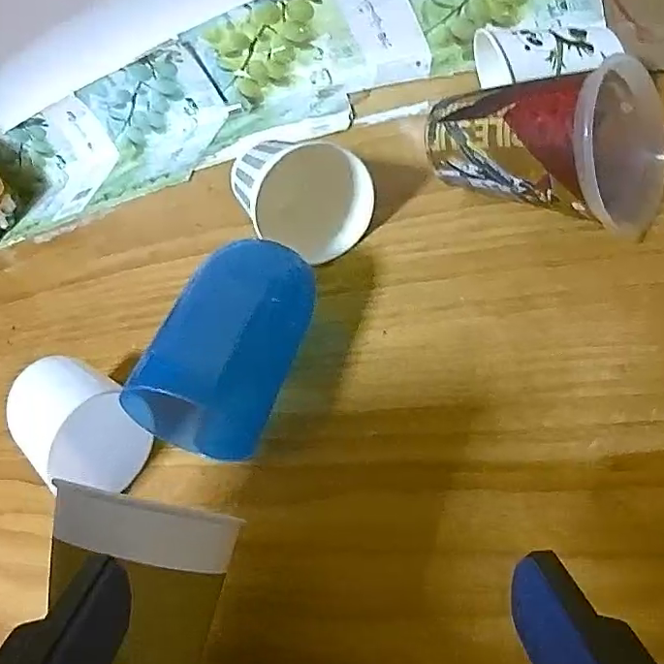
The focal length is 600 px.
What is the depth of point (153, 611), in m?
0.177
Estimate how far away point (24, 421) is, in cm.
29.3
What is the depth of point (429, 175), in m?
0.351
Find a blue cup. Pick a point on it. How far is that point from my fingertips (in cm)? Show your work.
Where the fingertips would meet: at (328, 566), depth ≈ 12.9 cm
Blue cup: at (208, 378), depth ≈ 24.7 cm
Forward = object depth - fingertip depth = 24.7 - 12.9 = 11.8 cm
Right of the fingertips ≈ -4.9 cm
Down from the fingertips ≈ -4.6 cm
Distance = sqrt(forward^2 + right^2 + down^2) = sqrt(11.8^2 + (-4.9)^2 + (-4.6)^2) = 13.6 cm
